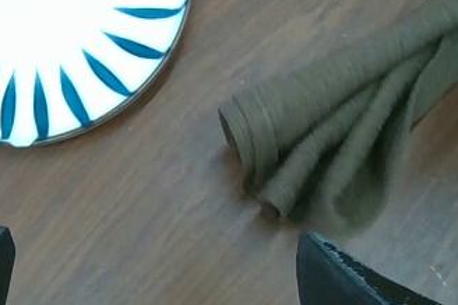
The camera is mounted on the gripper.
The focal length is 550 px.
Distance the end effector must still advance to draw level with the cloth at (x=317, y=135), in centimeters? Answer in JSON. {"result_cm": 10.1}
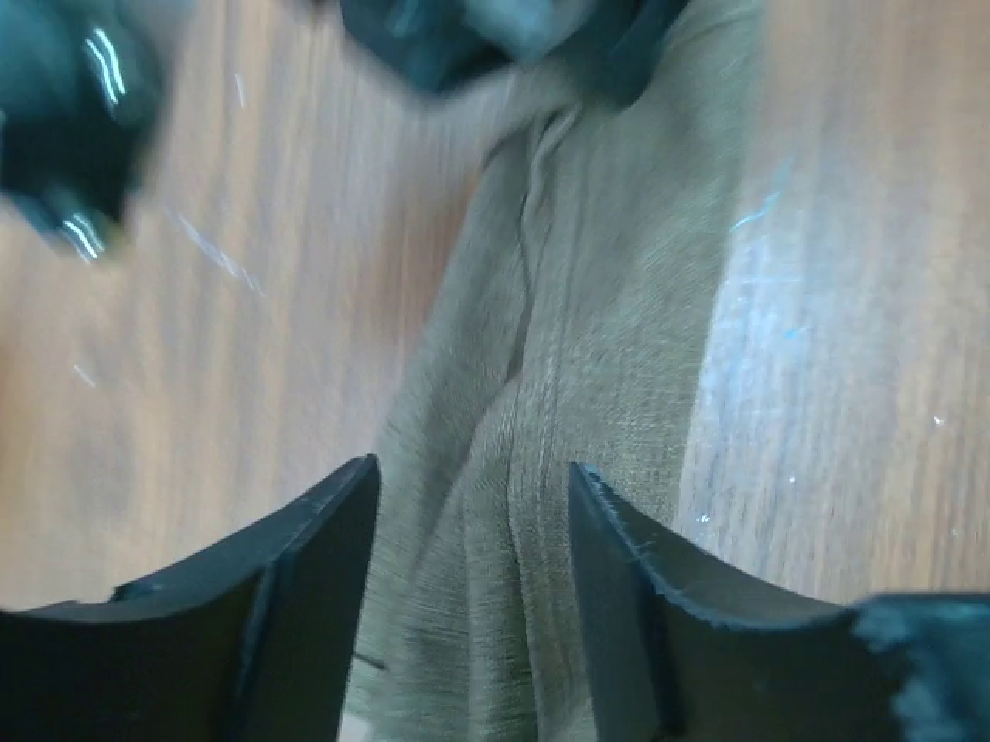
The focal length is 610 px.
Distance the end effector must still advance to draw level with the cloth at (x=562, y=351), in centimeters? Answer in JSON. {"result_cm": 4.2}
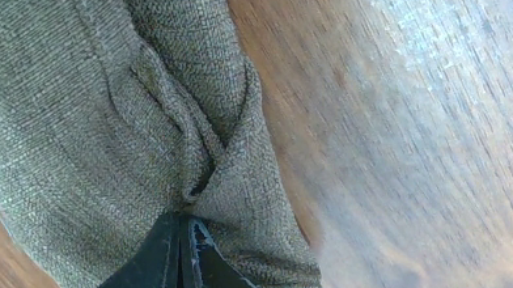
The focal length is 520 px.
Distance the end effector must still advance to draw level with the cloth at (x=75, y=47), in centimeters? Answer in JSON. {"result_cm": 1.8}
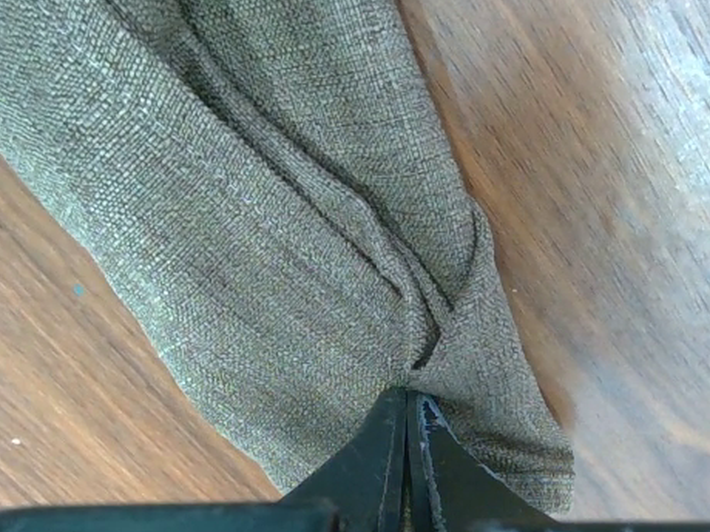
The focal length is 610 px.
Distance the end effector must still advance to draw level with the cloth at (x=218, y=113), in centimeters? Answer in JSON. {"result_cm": 2.9}
